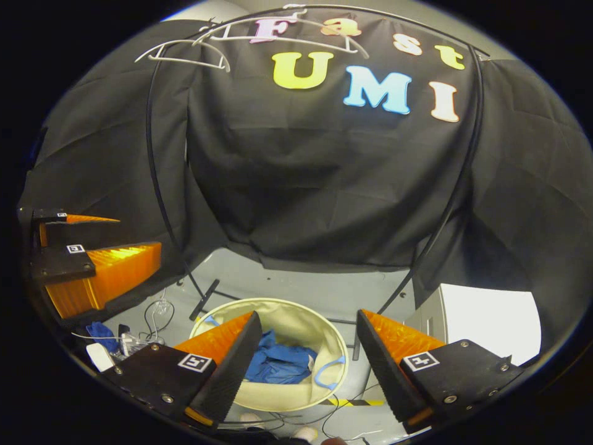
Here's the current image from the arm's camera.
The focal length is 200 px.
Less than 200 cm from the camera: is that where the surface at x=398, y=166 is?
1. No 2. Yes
2. Yes
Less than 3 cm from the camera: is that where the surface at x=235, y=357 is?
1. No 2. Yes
1. No
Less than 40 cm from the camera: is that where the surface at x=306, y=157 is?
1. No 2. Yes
1. No
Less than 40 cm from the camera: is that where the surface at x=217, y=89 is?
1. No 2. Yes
1. No
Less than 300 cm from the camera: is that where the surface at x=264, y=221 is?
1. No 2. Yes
2. Yes
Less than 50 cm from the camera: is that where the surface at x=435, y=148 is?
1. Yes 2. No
2. No
